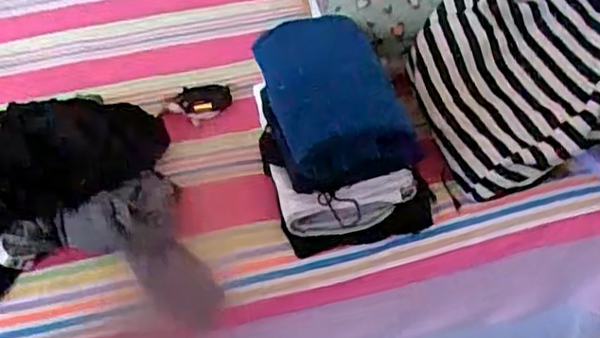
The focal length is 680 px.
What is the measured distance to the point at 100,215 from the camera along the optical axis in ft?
2.997

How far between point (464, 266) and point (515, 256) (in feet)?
0.236

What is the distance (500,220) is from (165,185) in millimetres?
490

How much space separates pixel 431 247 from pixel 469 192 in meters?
0.094

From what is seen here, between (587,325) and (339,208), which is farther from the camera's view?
(587,325)

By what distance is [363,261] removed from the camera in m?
0.899

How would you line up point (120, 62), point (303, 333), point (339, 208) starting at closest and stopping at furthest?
point (339, 208) → point (303, 333) → point (120, 62)

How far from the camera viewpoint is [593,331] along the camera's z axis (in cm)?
108.2

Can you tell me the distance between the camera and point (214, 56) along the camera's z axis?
130.5cm

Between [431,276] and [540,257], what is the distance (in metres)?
0.157

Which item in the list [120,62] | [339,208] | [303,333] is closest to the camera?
[339,208]

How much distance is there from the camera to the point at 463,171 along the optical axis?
35.71 inches

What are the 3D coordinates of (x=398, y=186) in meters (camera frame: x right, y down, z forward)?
(0.132, 0.023, 0.890)

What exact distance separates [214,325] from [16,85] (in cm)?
67.1

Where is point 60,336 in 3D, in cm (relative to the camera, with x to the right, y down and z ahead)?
(-31.0, 21.8, 89.6)

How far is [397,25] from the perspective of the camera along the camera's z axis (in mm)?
1053

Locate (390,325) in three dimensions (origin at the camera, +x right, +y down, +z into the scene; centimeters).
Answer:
(13.5, 23.2, 99.1)

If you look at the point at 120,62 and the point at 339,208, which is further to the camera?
the point at 120,62

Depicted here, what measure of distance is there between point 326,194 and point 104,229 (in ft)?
0.988

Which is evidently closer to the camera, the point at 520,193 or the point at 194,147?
the point at 520,193

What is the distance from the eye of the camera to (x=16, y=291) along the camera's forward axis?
2.946 ft

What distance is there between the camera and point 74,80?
1264 millimetres

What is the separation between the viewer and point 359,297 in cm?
92.2
